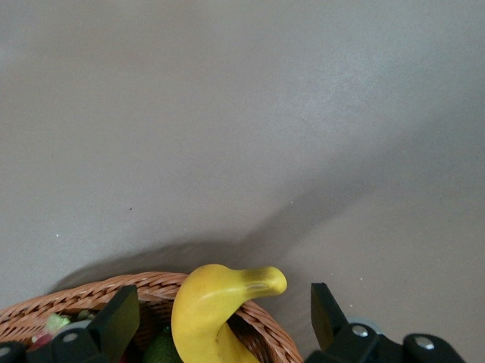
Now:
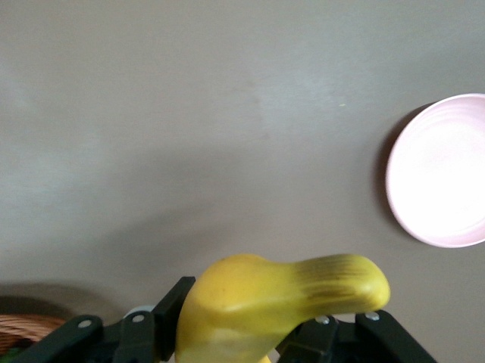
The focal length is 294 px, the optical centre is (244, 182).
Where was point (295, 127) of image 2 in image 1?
out of view
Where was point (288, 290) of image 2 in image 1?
moved
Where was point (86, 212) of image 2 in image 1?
[214, 130]
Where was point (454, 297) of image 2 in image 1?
out of view
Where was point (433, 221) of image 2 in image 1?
out of view
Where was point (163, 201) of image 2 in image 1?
[309, 90]
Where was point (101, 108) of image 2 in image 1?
out of view
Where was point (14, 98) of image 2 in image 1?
[108, 11]
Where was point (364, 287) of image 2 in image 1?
moved
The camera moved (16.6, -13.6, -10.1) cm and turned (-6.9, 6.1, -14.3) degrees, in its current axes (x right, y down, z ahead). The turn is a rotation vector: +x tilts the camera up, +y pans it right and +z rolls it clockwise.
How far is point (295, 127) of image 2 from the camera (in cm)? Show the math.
Same point in image 1: out of view, so can't triangulate
Depth ≈ 37.6 cm
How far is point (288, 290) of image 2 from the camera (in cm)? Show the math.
Same point in image 1: it moved, so can't triangulate
Depth ≈ 10.6 cm
